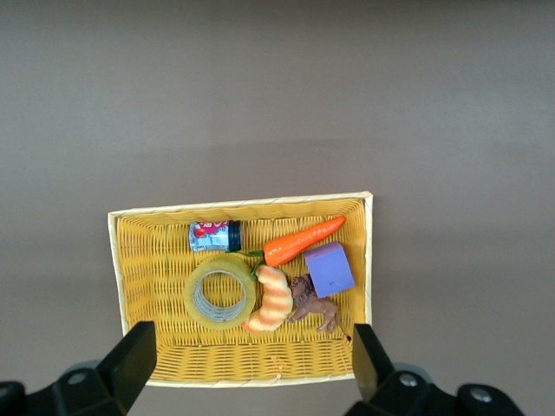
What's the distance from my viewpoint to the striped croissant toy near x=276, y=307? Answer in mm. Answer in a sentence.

Along the camera's viewing axis, the striped croissant toy near x=276, y=307 is 536 mm out.

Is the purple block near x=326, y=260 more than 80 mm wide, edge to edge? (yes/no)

No

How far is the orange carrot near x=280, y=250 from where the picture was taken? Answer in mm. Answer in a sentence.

Looking through the camera, the orange carrot near x=280, y=250 is about 526 mm away.

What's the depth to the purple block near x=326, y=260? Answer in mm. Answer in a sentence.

The purple block near x=326, y=260 is at a depth of 503 mm.

